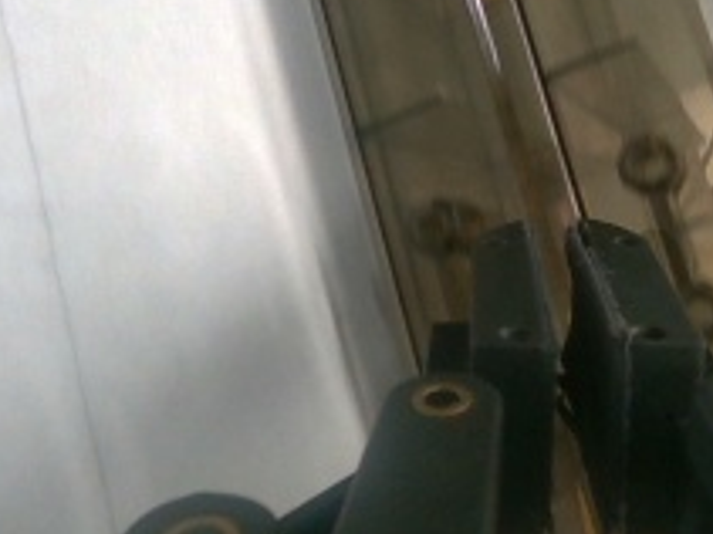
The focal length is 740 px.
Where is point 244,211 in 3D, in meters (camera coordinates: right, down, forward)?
(-0.016, -0.008, 0.113)

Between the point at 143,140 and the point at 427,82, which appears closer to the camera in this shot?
the point at 143,140

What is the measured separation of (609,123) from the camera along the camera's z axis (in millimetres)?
122

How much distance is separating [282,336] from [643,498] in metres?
0.057

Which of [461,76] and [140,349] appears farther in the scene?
[461,76]

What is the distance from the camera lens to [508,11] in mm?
133

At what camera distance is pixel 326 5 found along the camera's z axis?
0.479 feet

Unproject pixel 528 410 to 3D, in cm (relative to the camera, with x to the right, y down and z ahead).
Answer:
(1.8, 1.5, 7.5)

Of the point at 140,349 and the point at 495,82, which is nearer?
the point at 140,349

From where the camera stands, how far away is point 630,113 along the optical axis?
0.394 feet

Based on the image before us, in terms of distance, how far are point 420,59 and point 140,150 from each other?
6.2 centimetres

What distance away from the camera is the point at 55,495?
3.09 inches

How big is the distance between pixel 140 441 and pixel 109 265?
0.067 ft

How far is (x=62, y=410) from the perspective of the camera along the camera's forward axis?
0.082 m

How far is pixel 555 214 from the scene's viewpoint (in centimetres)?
11.8

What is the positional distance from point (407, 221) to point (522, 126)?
0.027 m

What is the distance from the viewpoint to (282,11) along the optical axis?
0.135m

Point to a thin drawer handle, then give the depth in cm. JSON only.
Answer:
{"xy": [518, 76], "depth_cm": 13.1}
